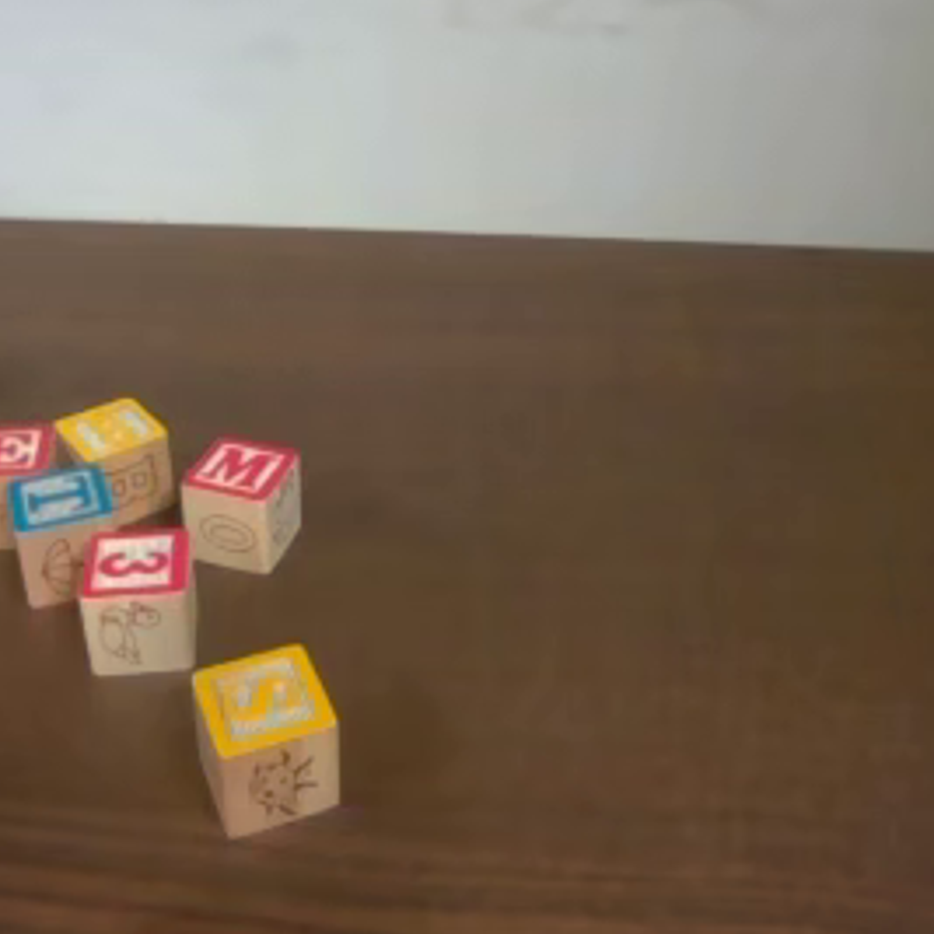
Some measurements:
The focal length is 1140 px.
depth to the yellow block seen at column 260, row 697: 29 cm
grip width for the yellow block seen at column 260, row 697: 3 cm
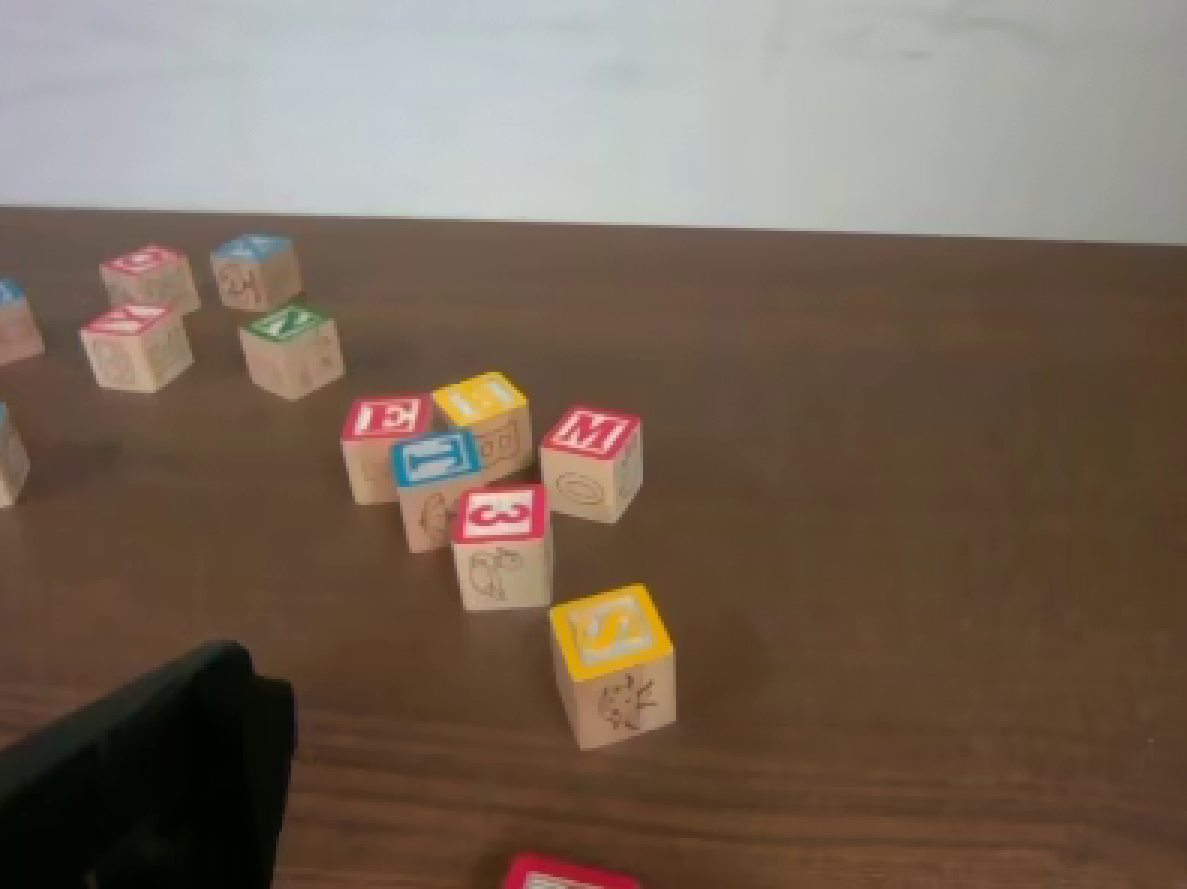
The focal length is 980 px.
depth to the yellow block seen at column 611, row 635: 29 cm
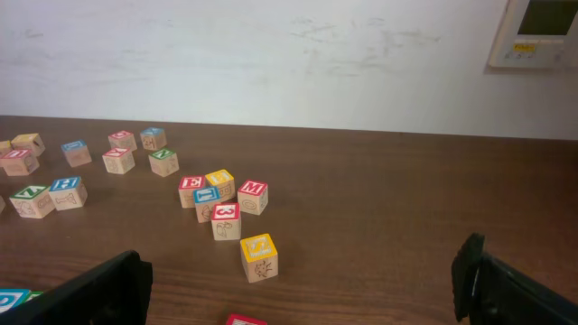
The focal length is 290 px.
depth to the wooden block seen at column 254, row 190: 37 cm
